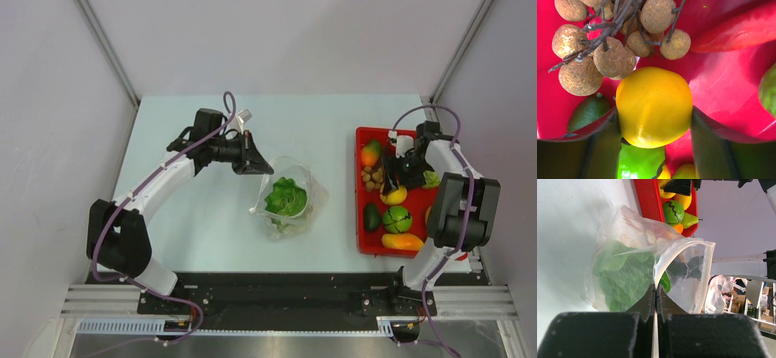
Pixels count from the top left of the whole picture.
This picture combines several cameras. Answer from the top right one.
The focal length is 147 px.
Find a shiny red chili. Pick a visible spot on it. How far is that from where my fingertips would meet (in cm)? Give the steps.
Where the fingertips would meet: pixel (656, 105), depth ≈ 14.9 cm
Shiny red chili: pixel (738, 31), depth ≈ 10.9 cm
Ahead = object depth − fingertip depth = 10.9 − 14.9 = -4.0 cm
Right of the fingertips ≈ 6.3 cm
Down from the fingertips ≈ -6.0 cm
Total distance = √(ahead² + right² + down²) = √((-4.0)² + 6.3² + (-6.0)²) = 9.6 cm
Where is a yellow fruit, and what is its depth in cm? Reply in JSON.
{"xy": [653, 106], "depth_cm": 10.4}
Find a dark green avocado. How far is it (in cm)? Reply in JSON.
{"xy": [587, 112], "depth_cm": 17.7}
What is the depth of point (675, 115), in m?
0.109
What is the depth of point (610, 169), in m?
0.088
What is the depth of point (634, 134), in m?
0.106
